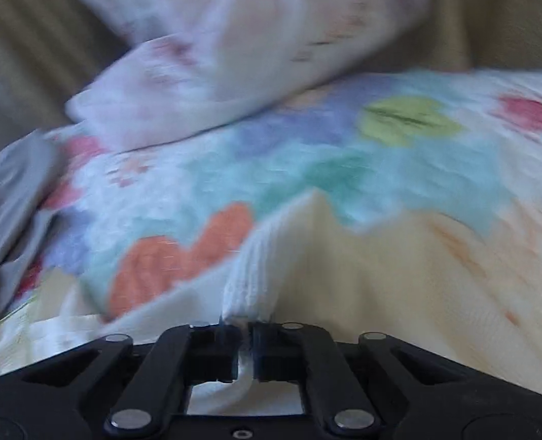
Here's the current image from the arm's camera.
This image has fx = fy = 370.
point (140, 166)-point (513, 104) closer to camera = point (513, 104)
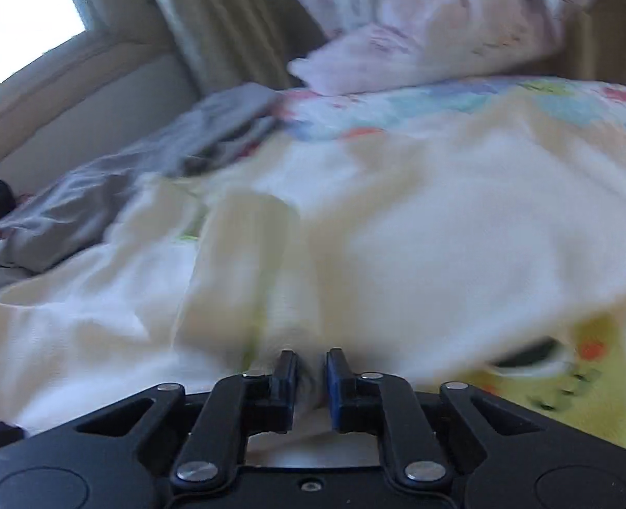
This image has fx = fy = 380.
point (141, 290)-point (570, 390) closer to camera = point (570, 390)
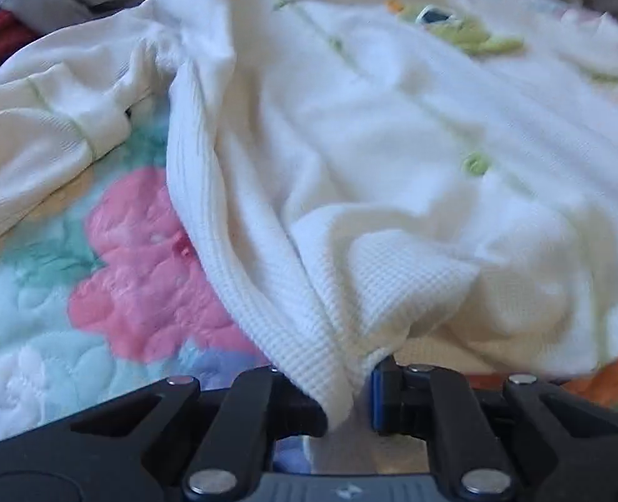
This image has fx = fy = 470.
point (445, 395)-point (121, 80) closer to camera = point (445, 395)
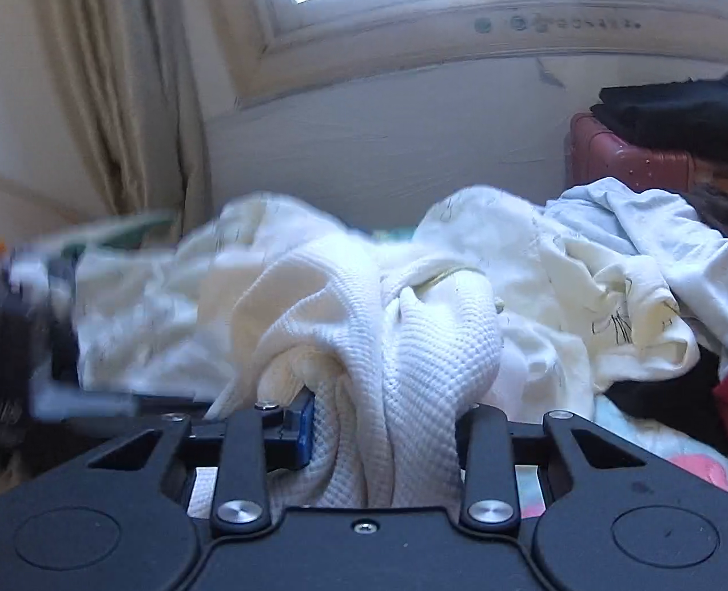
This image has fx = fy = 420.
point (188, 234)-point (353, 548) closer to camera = point (353, 548)
